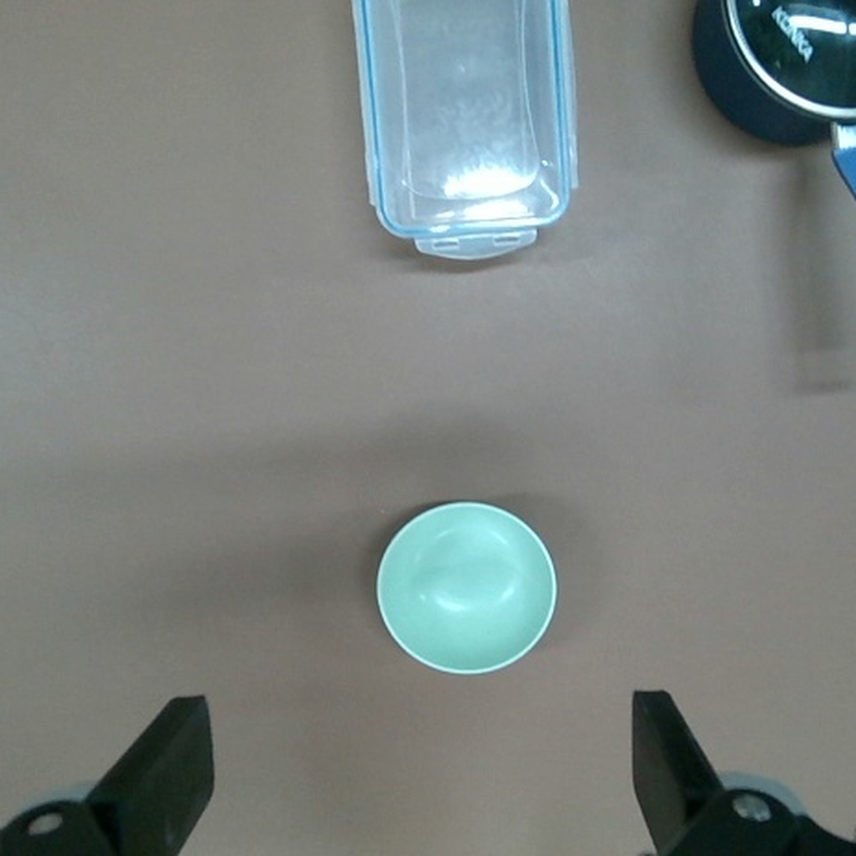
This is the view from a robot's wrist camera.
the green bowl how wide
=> 0.139 m
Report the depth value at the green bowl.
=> 0.585 m
